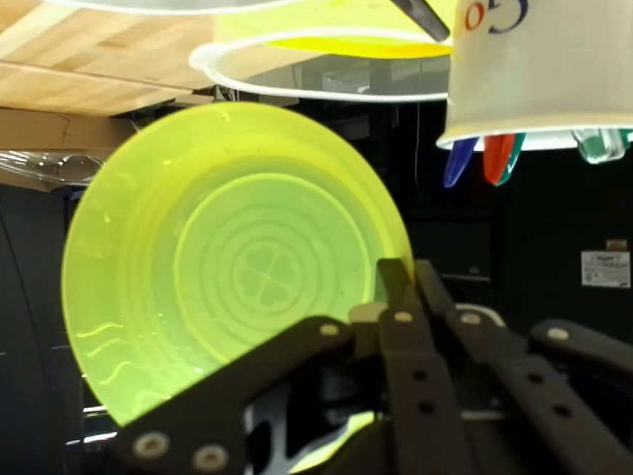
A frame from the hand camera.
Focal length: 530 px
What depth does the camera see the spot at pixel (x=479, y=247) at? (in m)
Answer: 1.34 m.
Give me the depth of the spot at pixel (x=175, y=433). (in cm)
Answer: 9 cm.
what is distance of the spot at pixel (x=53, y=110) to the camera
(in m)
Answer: 0.90 m.
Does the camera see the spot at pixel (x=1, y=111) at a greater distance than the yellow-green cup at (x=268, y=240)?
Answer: Yes.
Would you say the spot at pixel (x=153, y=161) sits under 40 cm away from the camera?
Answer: Yes.
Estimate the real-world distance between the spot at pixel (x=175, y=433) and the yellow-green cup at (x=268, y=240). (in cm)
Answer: 12 cm.
